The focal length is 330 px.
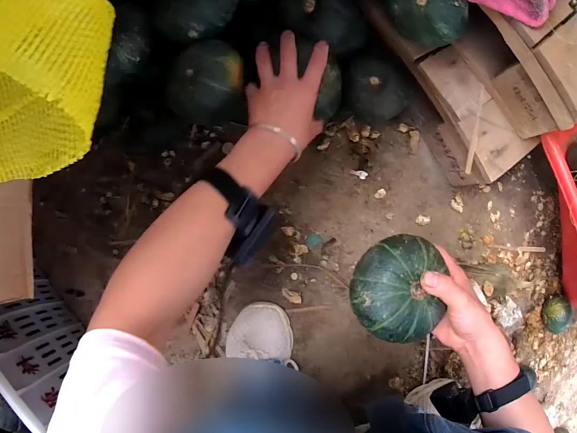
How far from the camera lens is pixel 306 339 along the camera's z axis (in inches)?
20.11

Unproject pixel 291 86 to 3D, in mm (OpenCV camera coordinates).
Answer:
(3, -142, 339)

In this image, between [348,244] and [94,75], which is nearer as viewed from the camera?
[94,75]

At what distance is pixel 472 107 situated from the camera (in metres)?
0.360

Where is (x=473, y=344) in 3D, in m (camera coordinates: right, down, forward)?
(0.198, 0.141, 0.294)

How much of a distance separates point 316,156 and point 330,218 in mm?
98

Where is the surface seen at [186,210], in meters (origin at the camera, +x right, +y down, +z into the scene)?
(-0.088, -0.005, 0.274)

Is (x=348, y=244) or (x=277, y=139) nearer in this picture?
(x=277, y=139)

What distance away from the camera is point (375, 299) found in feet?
0.972

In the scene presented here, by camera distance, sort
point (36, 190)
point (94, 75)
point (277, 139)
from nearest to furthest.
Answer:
point (94, 75), point (277, 139), point (36, 190)

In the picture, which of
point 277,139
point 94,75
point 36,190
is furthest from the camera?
point 36,190

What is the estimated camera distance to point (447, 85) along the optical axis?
1.195 feet

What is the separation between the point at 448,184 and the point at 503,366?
317 millimetres

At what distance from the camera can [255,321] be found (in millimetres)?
474

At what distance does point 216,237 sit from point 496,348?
1.006ft

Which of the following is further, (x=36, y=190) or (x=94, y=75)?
(x=36, y=190)

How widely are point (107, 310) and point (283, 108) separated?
10.23 inches

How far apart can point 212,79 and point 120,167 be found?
259 millimetres

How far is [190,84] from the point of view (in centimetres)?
34.6

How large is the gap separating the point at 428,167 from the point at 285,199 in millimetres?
238

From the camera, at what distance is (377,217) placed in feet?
1.647

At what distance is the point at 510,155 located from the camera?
0.363m

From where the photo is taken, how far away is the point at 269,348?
46.4 centimetres
